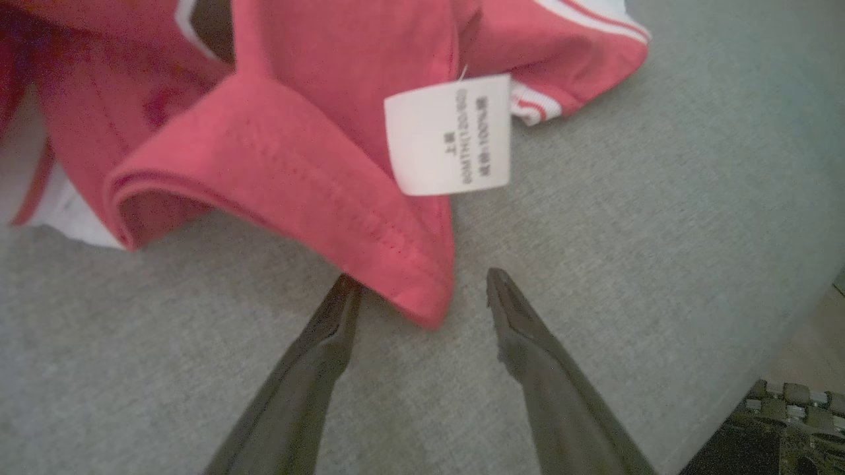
In camera coordinates, the white label at pixel (447, 117) has a depth of 3.0 inches.
The physical width of the white label at pixel (447, 117) comes out to 1.2 inches.
